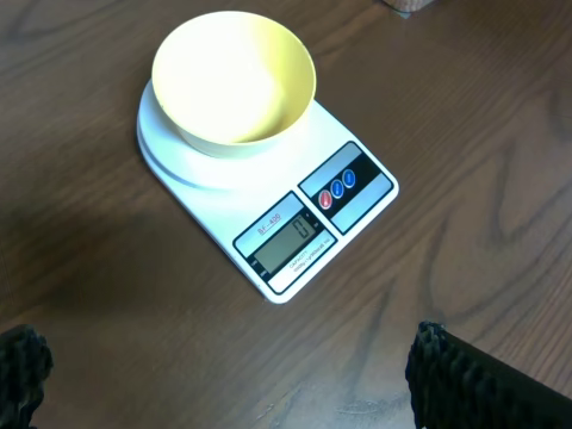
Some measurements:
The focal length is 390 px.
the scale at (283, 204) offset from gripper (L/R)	right: 41 millimetres
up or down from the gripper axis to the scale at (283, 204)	down
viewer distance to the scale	313 millimetres
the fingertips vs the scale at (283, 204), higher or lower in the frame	lower
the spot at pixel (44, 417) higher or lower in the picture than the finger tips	lower
